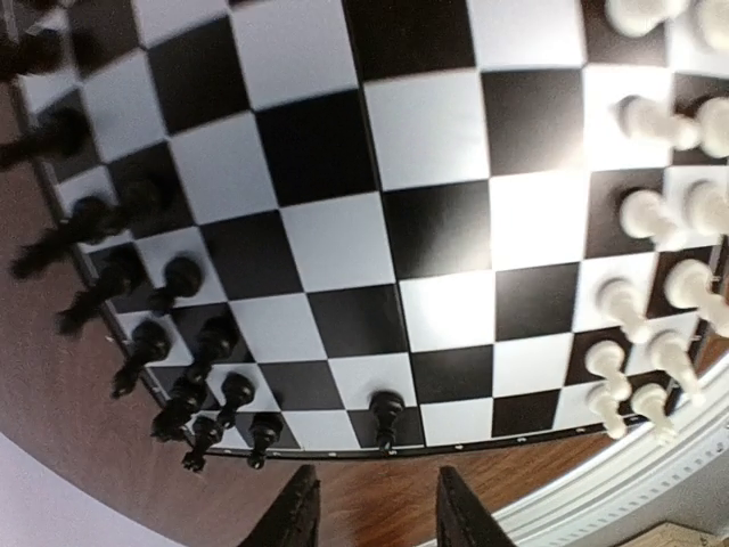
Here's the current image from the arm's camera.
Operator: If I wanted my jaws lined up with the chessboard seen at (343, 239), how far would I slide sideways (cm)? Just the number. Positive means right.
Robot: -1.2
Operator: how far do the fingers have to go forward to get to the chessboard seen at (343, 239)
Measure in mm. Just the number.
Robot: 53
